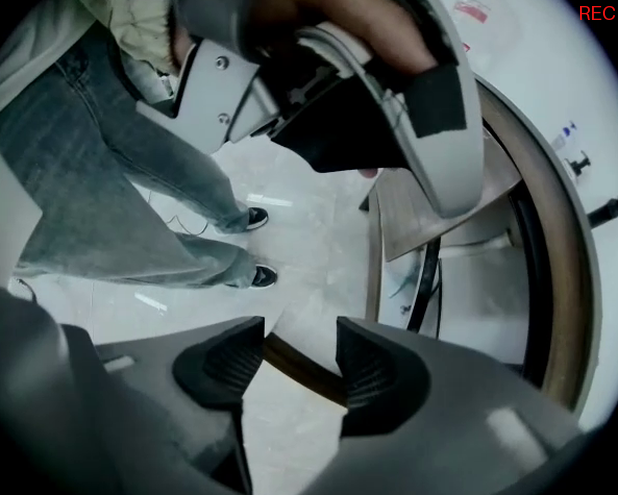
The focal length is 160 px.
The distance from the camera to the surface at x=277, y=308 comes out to 28 in.
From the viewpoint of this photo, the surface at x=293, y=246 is 31 in away.
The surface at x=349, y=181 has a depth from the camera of 36 in.
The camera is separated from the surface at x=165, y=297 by 27 in.
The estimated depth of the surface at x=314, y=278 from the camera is 30 in.
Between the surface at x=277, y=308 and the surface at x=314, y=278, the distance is 9 in.
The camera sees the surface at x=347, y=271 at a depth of 30 in.
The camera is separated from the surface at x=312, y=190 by 34 in.
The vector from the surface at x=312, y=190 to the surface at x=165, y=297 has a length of 42 in.
